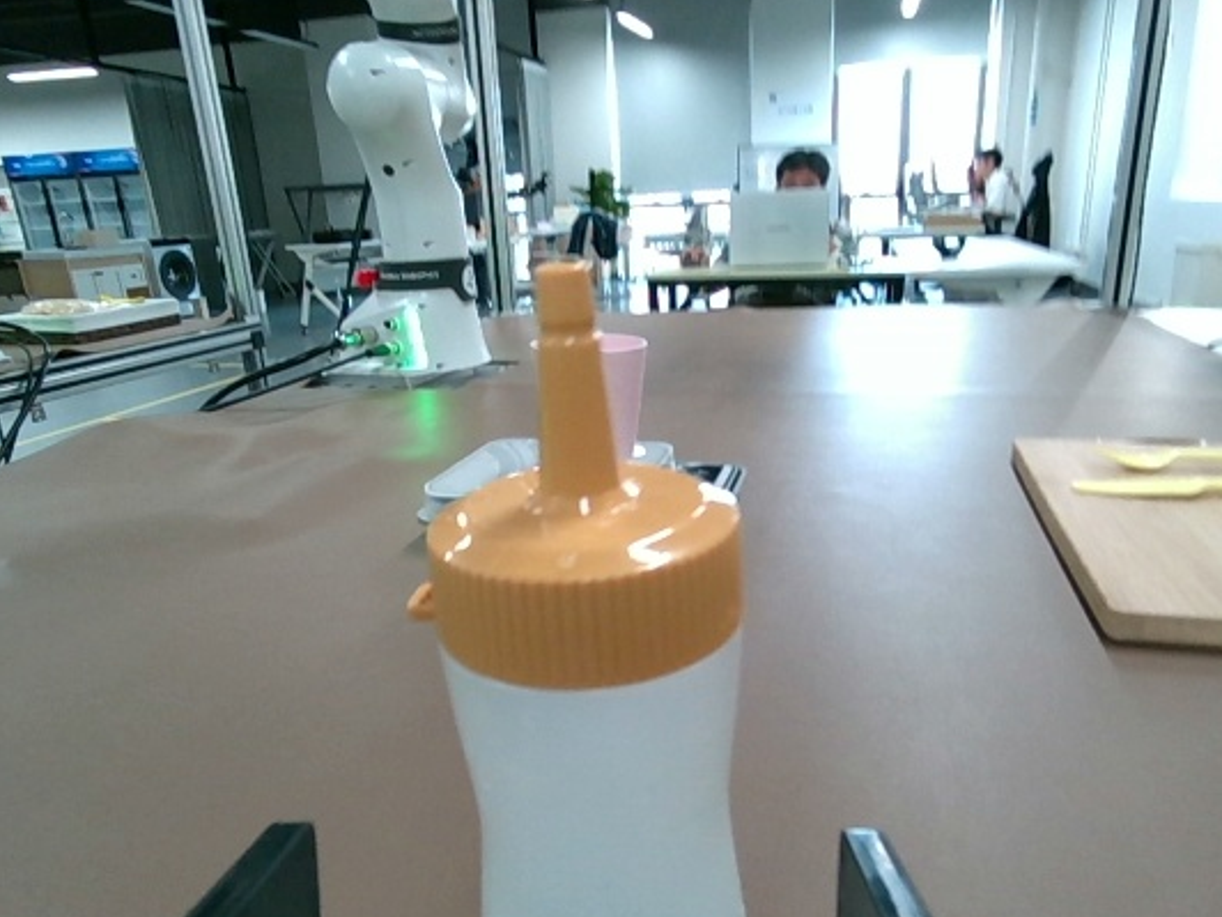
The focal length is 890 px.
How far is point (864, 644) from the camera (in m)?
0.431
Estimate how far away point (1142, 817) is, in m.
0.304
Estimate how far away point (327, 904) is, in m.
0.280
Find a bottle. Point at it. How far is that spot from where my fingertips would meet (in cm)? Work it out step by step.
Where the fingertips would meet: at (585, 847), depth ~ 16.4 cm
Bottle: at (598, 821), depth ~ 14.3 cm
Forward = object depth - fingertip depth = 14.3 - 16.4 = -2.1 cm
Right of the fingertips ~ 0.3 cm
Down from the fingertips ~ -1.2 cm
Total distance = sqrt(forward**2 + right**2 + down**2) = sqrt((-2.1)**2 + 0.3**2 + (-1.2)**2) = 2.4 cm
